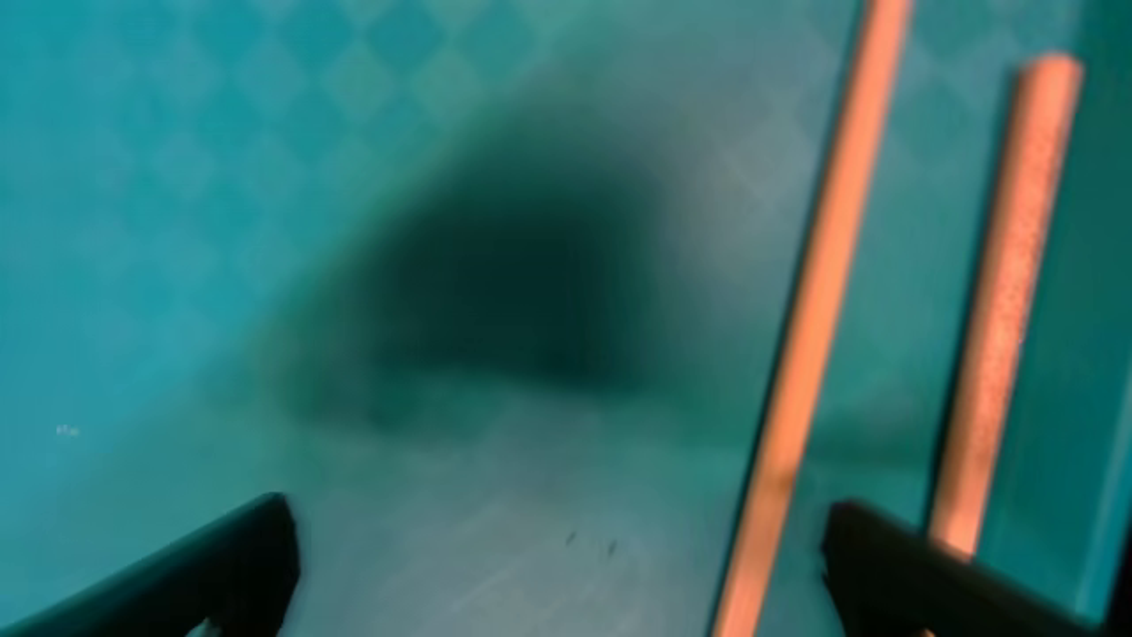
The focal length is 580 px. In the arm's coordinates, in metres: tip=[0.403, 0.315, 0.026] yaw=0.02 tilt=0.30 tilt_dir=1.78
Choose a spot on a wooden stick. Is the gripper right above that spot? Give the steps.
Wooden stick: at (839, 211)
Where the gripper would land: (566, 470)
Error right in the image: about 0.050 m
Error up in the image: about 0.052 m
Image right, in the arm's axes = (cos(yaw), sin(yaw)) = (cos(0.02), sin(0.02)) = (1.000, 0.020)
Image up, in the arm's axes = (-sin(yaw), cos(yaw)) = (-0.020, 1.000)
Move = error right * image right + error up * image up = 0.050 * (1.000, 0.020) + 0.052 * (-0.020, 1.000) = (0.049, 0.053) m
Target = tip + move = (0.403, 0.315) + (0.049, 0.053) = (0.452, 0.368) m
Distance to move = sqrt(0.049^2 + 0.053^2) = 0.072 m
Lined up (within 0.02 m)? 0.072 >= 0.02, so no
